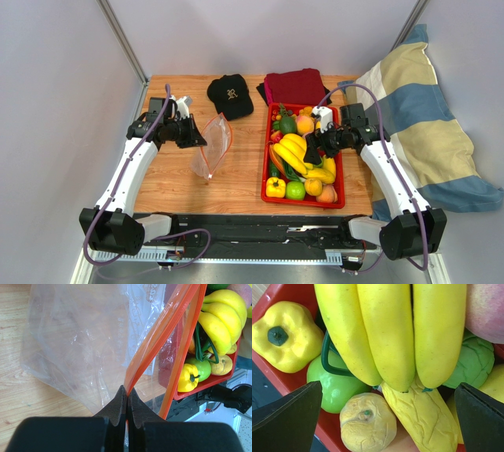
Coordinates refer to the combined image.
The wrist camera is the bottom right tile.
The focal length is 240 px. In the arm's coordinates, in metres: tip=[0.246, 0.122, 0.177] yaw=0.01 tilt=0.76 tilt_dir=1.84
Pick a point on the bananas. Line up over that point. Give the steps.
Bananas: pixel (387, 299)
Going straight down, the gripper lands at: (400, 373)
Offset right in the picture: about -0.003 m
Offset up in the picture: about 0.055 m
Picture right, in the arm's axes = (cos(yaw), sin(yaw)) = (cos(0.01), sin(0.01)) = (1.000, 0.010)
Picture up, in the arm's axes = (-sin(yaw), cos(yaw)) = (-0.010, 1.000)
Move = offset right * picture right + offset up * picture up = -0.003 * (1.000, 0.010) + 0.055 * (-0.010, 1.000) = (-0.004, 0.055) m
Goal = tip + move = (0.246, 0.122) + (-0.004, 0.055) = (0.242, 0.177) m
Length of the move = sqrt((-0.004)^2 + 0.055^2) = 0.055 m
Already lined up (within 0.02 m)? 0.055 >= 0.02, so no
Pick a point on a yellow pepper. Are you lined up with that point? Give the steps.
Yellow pepper: pixel (283, 335)
Going straight down, the gripper lands at: (400, 373)
Offset right in the picture: about -0.132 m
Offset up in the picture: about 0.028 m
Picture right, in the arm's axes = (cos(yaw), sin(yaw)) = (cos(0.01), sin(0.01)) = (1.000, 0.010)
Picture up, in the arm's axes = (-sin(yaw), cos(yaw)) = (-0.010, 1.000)
Move = offset right * picture right + offset up * picture up = -0.132 * (1.000, 0.010) + 0.028 * (-0.010, 1.000) = (-0.132, 0.027) m
Goal = tip + move = (0.246, 0.122) + (-0.132, 0.027) = (0.114, 0.149) m
Length of the move = sqrt((-0.132)^2 + 0.027^2) = 0.135 m
Lined up (within 0.02 m)? 0.135 >= 0.02, so no
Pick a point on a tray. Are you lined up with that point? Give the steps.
Tray: pixel (280, 290)
Going straight down, the gripper lands at: (400, 373)
Offset right in the picture: about -0.141 m
Offset up in the picture: about 0.075 m
Picture right, in the arm's axes = (cos(yaw), sin(yaw)) = (cos(0.01), sin(0.01)) = (1.000, 0.010)
Picture up, in the arm's axes = (-sin(yaw), cos(yaw)) = (-0.010, 1.000)
Move = offset right * picture right + offset up * picture up = -0.141 * (1.000, 0.010) + 0.075 * (-0.010, 1.000) = (-0.142, 0.074) m
Goal = tip + move = (0.246, 0.122) + (-0.142, 0.074) = (0.104, 0.196) m
Length of the move = sqrt((-0.142)^2 + 0.074^2) = 0.160 m
Lined up (within 0.02 m)? 0.160 >= 0.02, so no
